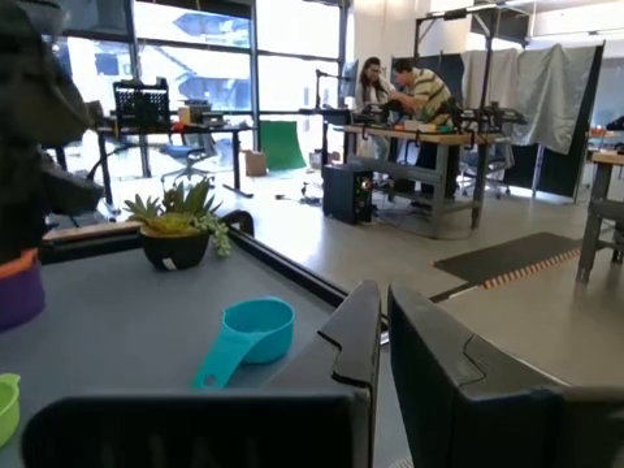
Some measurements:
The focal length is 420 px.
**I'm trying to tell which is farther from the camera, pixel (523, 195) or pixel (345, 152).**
pixel (523, 195)

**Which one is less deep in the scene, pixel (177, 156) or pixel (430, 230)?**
pixel (430, 230)

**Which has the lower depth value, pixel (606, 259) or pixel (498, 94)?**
pixel (606, 259)

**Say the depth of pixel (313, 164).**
roughly 5.16 m

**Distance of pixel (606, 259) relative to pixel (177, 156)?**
roughly 4.05 m

